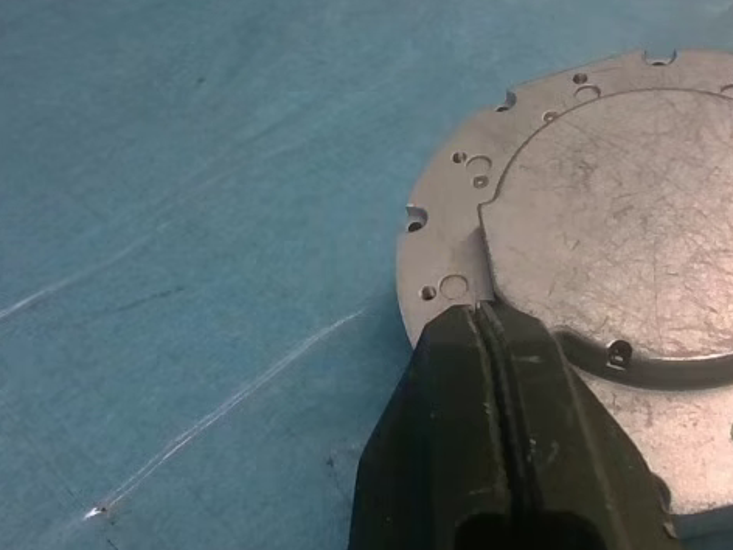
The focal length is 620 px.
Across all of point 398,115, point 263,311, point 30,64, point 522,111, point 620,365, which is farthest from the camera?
point 30,64

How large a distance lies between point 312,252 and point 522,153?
83mm

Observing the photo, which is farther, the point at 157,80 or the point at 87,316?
the point at 157,80

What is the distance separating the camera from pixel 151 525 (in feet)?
0.458

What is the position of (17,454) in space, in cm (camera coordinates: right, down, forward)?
(-8.5, 4.4, 15.4)

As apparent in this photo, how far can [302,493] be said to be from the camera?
14.1 cm

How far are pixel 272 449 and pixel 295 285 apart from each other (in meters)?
0.050

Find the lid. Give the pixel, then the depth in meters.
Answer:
(665, 227), 0.104 meters

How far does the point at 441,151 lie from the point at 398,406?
7.2 centimetres

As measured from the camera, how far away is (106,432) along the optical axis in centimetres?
15.5

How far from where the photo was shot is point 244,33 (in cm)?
26.8

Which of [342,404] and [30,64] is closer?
[342,404]

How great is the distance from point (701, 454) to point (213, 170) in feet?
0.579

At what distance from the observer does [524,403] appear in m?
0.067

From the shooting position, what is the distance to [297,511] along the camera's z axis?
0.138 meters

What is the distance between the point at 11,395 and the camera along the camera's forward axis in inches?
6.50

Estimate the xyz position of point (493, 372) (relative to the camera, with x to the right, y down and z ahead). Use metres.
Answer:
(0.016, 0.012, 0.075)

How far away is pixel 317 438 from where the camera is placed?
149 millimetres
